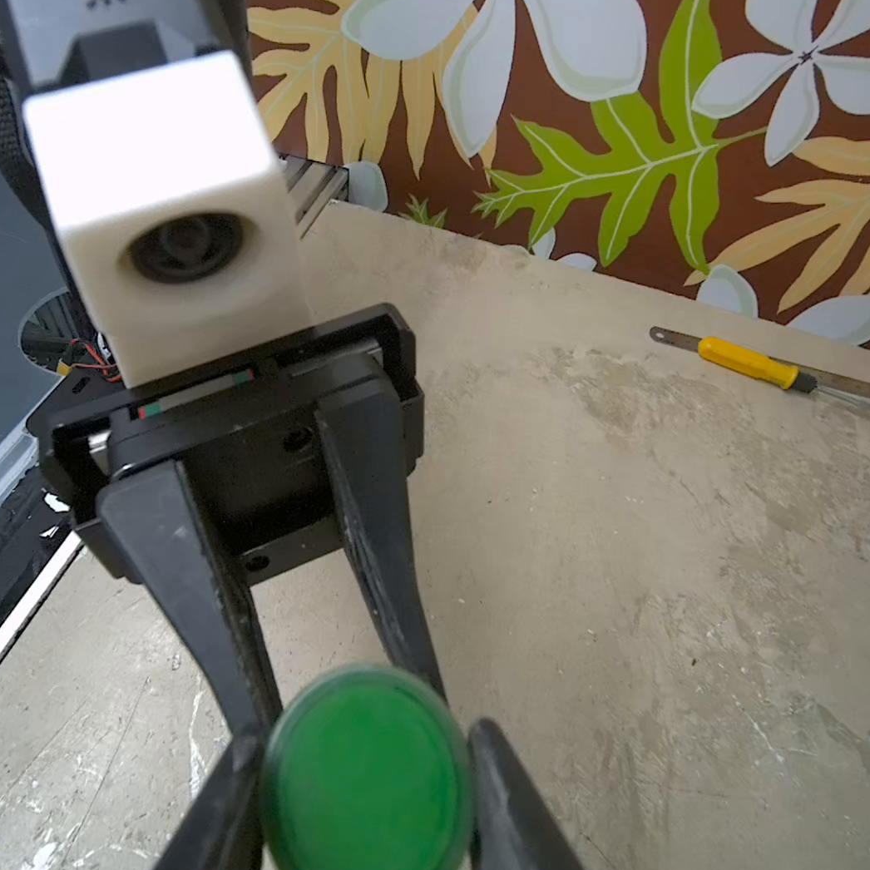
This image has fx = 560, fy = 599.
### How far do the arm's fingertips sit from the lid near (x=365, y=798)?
1.2 centimetres in a straight line.

